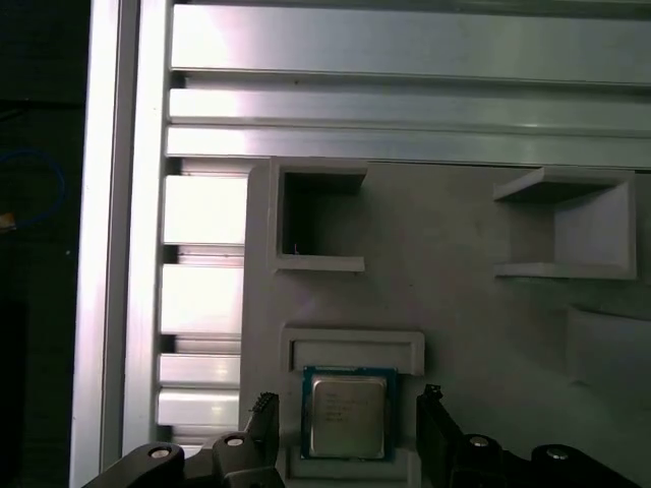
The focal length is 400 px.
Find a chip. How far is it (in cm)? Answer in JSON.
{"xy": [347, 401], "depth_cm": 15.8}
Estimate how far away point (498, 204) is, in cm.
17.6
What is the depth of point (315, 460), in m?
0.161
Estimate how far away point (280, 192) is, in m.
0.139
